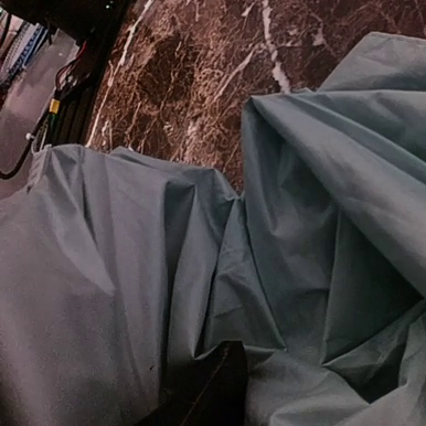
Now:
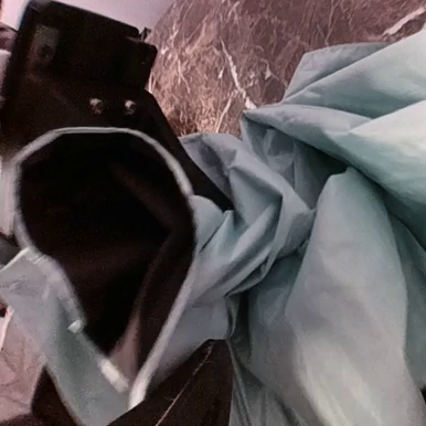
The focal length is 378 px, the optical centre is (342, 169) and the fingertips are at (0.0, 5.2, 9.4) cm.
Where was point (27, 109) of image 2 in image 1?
out of view
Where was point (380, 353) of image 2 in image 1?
out of view
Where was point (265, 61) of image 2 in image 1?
[318, 18]
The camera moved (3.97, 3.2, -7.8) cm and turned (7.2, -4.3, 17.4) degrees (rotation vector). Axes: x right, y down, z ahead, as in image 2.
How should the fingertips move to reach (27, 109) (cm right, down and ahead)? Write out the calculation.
In image 1: out of view, so can't triangulate
Depth by eye ~ 10.0 cm
Right of the camera ~ -11.1 cm
Down from the camera ~ -2.1 cm
Offset = (right, down, depth) - fingertips = (-11.1, -2.1, 10.0) - (0.0, 5.2, 9.4) = (-11.1, -7.3, 0.6) cm
Would the fingertips close on that exact spot? no
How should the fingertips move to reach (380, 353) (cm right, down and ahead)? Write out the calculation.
In image 1: out of view, so can't triangulate
Depth by eye ~ 8.4 cm
Right of the camera ~ 0.9 cm
Down from the camera ~ 4.5 cm
Offset = (right, down, depth) - fingertips = (0.9, 4.5, 8.4) - (0.0, 5.2, 9.4) = (0.9, -0.7, -1.0) cm
Would the fingertips close on that exact spot? maybe
